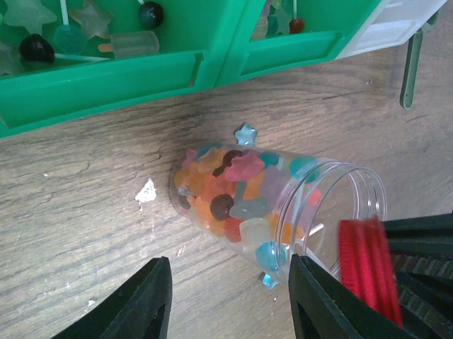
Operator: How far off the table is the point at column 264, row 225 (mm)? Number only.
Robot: 93
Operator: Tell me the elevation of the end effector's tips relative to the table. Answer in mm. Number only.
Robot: 111
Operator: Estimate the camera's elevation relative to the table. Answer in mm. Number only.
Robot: 182
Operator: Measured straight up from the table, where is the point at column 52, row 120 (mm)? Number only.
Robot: 32
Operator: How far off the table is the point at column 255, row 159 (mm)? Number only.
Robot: 68
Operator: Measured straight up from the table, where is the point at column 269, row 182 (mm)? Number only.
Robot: 87
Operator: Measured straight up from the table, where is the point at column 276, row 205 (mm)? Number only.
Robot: 96
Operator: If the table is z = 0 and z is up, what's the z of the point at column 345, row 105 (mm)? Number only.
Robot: 0
